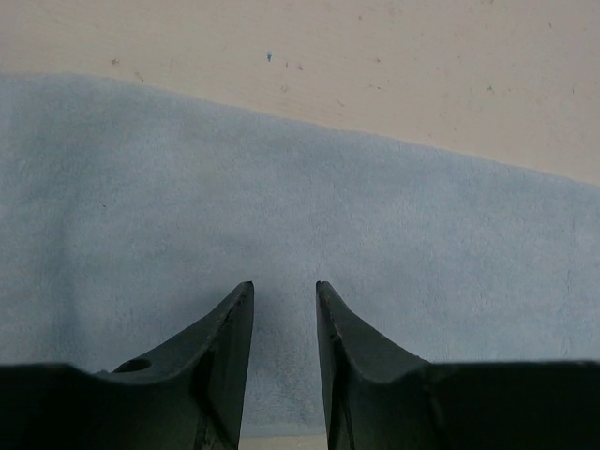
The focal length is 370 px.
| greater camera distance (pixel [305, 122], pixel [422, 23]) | pixel [422, 23] |
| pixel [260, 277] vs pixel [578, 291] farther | pixel [578, 291] |
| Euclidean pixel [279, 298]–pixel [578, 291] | 22.5 centimetres |
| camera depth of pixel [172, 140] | 17.9 centimetres |
